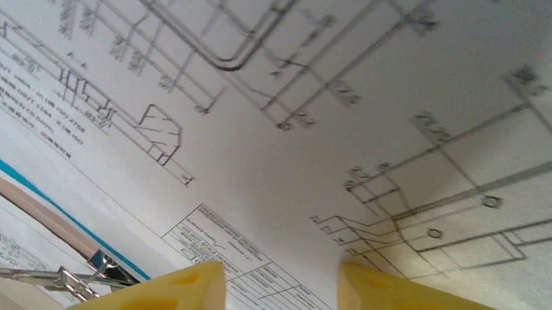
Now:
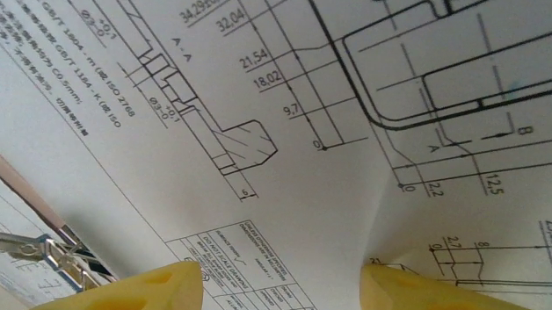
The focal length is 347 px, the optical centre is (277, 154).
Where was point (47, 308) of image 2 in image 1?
on the gripper
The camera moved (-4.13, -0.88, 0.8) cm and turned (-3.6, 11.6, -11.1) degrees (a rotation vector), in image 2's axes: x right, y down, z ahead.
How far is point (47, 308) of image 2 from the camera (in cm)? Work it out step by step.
In image 1: it moves with the camera, so can't triangulate
Depth ≈ 6.6 cm
